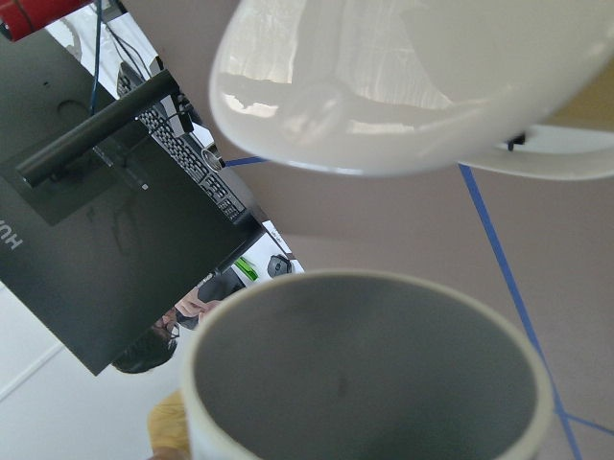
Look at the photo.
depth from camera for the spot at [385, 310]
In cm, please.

~14.1 centimetres.

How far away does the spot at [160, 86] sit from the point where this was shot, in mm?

~675 millimetres.

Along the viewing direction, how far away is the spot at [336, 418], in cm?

~14.4 centimetres.

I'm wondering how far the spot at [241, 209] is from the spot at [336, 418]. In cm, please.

~84.1 centimetres.

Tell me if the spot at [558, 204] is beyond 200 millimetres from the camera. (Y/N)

Y.

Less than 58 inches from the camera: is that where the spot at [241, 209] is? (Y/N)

Y.

